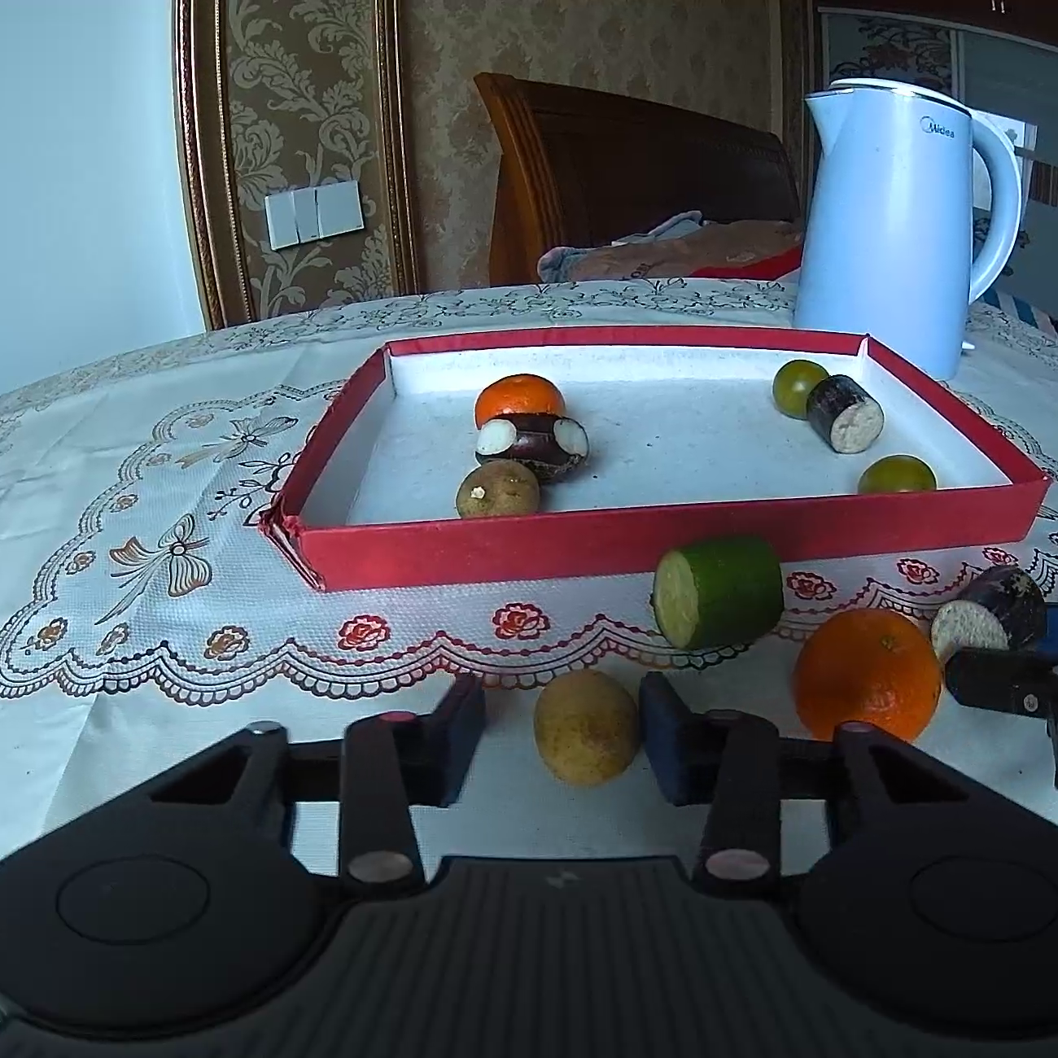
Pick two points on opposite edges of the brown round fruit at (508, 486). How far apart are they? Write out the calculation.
Actual span ≈ 3.0 cm
Edge pixels: (458, 490), (537, 485)
Apparent span = sqrt((537 - 458)^2 + (490 - 485)^2) = 79 px
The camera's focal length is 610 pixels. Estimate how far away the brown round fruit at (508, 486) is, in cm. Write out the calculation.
Distance = focal length * actual span / apparent span = 610 * 3.0 / 79 = 23.2 cm
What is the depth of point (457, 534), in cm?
19.3
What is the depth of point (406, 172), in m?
0.919
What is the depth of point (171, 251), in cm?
67.7
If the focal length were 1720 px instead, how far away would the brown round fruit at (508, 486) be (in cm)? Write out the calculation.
Distance = focal length * actual span / apparent span = 1720 * 3.0 / 79 = 65.3 cm
